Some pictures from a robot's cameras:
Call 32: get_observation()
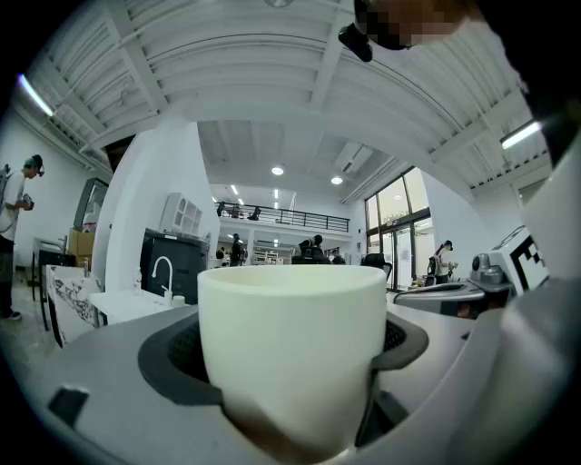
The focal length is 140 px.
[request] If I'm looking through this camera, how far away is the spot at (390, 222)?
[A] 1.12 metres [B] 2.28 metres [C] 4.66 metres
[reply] C
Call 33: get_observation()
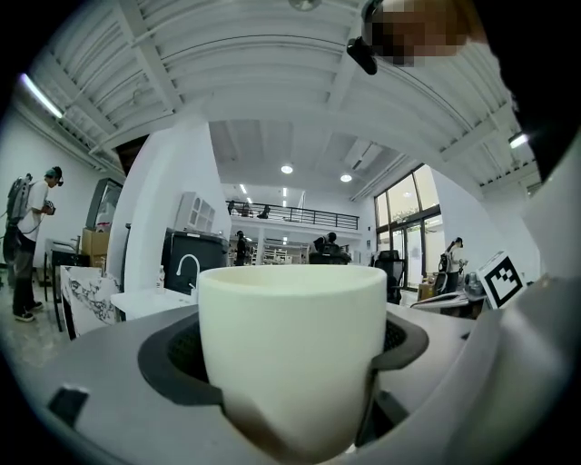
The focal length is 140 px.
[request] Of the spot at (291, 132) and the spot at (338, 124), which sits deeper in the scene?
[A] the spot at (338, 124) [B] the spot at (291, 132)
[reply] B
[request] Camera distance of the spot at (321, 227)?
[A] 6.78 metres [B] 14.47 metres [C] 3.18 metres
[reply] A
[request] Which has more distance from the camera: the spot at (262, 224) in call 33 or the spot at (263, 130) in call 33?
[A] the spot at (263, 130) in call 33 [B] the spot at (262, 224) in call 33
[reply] B
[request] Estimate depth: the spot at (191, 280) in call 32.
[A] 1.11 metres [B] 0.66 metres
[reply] A
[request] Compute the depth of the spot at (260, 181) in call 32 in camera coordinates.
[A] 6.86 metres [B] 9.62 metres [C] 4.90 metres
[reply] A
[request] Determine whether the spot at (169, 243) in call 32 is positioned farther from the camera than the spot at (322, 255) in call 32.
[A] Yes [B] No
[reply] B
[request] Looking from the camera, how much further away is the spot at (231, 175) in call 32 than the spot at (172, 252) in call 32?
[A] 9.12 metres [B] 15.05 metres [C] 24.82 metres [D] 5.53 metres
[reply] D
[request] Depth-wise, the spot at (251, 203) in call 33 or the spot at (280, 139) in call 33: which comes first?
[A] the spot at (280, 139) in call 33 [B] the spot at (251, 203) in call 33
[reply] A
